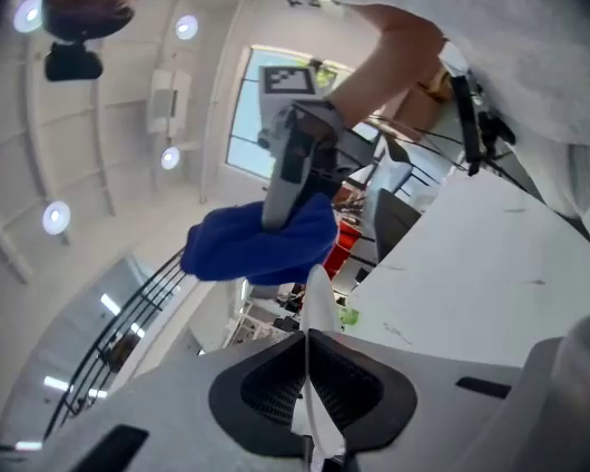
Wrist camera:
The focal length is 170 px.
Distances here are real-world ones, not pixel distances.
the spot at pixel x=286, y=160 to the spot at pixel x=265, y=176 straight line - 5.50 meters
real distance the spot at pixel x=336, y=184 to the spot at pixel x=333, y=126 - 0.08 meters
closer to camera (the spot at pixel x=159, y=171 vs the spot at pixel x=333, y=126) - the spot at pixel x=333, y=126
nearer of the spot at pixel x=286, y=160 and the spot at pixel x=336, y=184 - the spot at pixel x=286, y=160
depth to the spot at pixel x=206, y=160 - 4.63 meters
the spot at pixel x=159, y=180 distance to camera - 4.49 meters
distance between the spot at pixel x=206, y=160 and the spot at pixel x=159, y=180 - 1.69 meters
